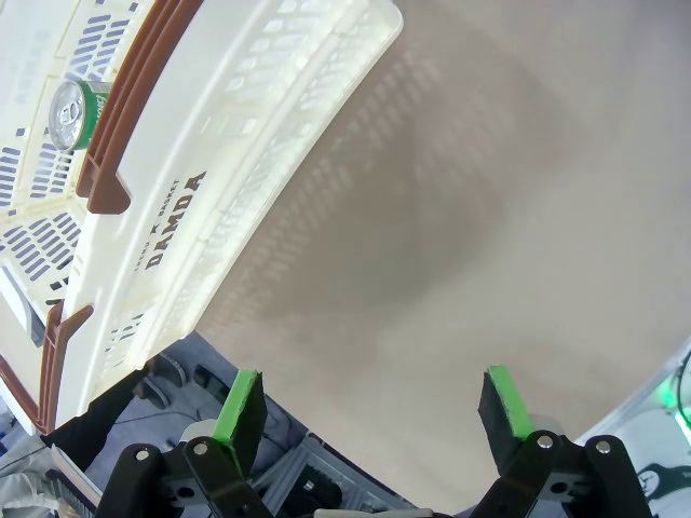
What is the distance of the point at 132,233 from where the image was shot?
171 mm

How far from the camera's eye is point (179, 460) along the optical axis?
8.9 centimetres

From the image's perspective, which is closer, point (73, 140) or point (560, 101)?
point (73, 140)

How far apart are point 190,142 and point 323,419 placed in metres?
0.311

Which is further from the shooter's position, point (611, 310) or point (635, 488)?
point (611, 310)

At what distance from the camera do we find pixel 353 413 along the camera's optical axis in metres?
0.370

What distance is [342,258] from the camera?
32.5cm

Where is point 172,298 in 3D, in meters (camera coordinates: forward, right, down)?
(0.290, -0.136, 0.025)

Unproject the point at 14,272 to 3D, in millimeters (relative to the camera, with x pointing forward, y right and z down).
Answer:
(290, -327, 6)

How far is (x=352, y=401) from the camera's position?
14.41 inches

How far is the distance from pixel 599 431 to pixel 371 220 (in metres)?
0.295

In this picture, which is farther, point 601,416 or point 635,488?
point 601,416

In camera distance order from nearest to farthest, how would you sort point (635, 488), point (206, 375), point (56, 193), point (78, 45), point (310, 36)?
point (635, 488) → point (310, 36) → point (78, 45) → point (56, 193) → point (206, 375)

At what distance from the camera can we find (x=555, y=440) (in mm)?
83

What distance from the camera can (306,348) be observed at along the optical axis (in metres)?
0.363

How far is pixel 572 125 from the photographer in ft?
0.782

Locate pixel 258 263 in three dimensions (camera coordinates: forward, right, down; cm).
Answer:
(35.1, -7.7, -0.2)

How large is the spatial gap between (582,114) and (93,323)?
35.1cm

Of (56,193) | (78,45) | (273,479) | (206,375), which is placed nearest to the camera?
(78,45)

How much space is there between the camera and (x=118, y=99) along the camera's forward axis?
0.110 metres

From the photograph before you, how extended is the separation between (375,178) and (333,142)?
0.044 metres

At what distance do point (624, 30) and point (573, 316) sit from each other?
0.233 m

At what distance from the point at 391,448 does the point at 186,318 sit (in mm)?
243
